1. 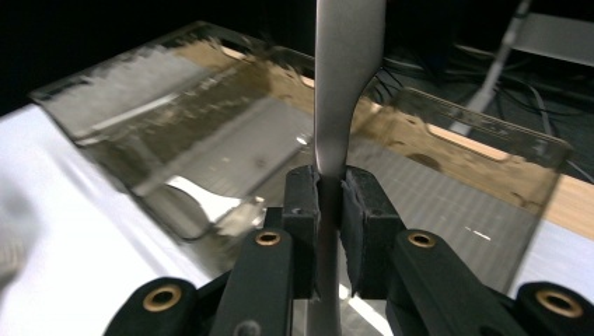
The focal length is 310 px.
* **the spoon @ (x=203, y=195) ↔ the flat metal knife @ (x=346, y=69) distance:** 27cm.
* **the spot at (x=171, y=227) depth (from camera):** 31cm.
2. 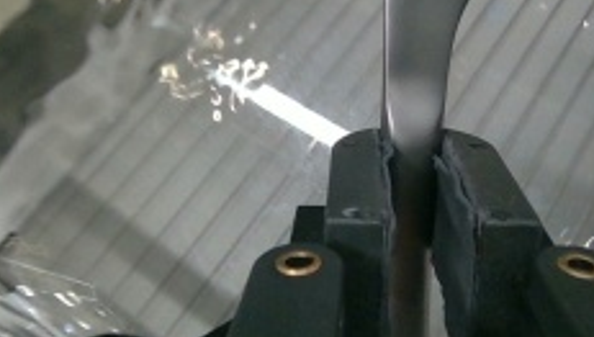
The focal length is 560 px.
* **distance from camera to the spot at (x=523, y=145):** 17cm.
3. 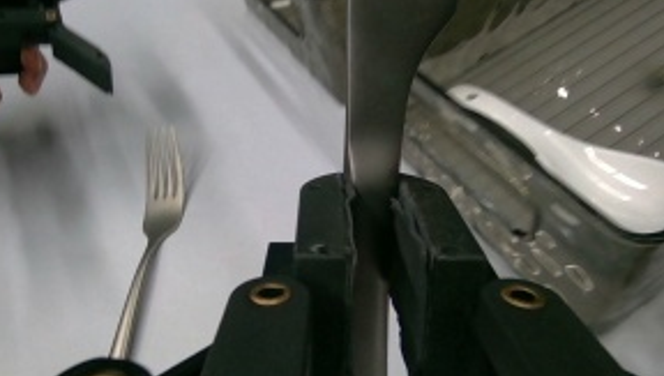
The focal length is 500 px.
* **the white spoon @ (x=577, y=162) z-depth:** 23cm.
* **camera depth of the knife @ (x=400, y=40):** 9cm.
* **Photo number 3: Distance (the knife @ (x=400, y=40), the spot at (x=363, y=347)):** 6cm.
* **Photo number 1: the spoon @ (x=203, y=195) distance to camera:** 33cm.
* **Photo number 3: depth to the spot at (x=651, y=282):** 17cm.
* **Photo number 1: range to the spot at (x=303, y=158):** 36cm.
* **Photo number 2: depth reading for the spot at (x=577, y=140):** 17cm.
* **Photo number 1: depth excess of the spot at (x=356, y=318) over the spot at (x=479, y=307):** 19cm.
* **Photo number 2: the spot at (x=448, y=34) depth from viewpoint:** 9cm.
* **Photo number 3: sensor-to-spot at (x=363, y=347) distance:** 10cm.
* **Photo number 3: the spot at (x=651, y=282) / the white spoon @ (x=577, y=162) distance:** 7cm.
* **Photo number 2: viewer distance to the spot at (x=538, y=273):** 7cm.
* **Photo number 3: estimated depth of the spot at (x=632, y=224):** 21cm.
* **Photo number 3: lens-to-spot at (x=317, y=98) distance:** 31cm.
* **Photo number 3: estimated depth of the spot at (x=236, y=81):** 33cm.
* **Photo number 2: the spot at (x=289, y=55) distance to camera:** 19cm.
